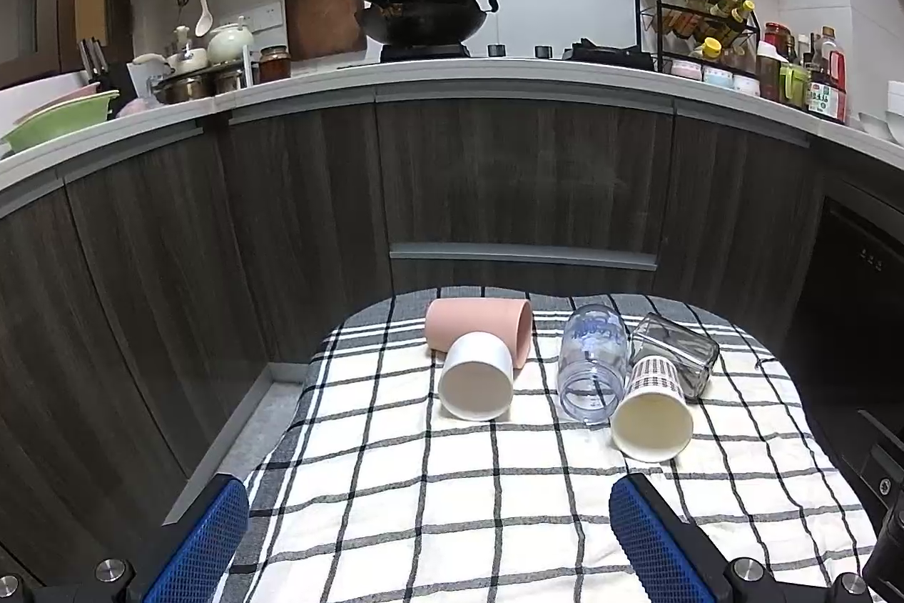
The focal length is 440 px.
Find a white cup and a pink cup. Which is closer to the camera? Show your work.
White cup: pixel (475, 388), depth ≈ 39.2 cm
Pink cup: pixel (452, 317), depth ≈ 46.5 cm
Compare the depths: 39.2 < 46.5
Answer: white cup
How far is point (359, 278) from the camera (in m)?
1.006
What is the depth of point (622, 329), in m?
0.422
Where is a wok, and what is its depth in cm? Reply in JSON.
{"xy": [424, 21], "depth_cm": 79.4}
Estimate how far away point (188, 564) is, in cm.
7.2
